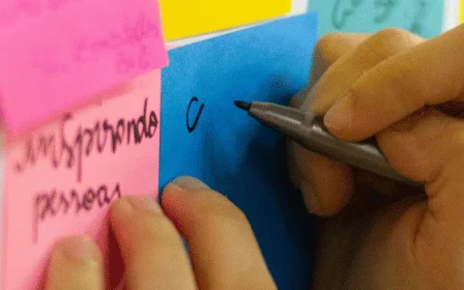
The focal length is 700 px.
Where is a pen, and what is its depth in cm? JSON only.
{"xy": [321, 137], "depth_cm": 21.4}
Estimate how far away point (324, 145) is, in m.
0.215
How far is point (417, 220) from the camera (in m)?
0.221
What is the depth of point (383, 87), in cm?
20.4
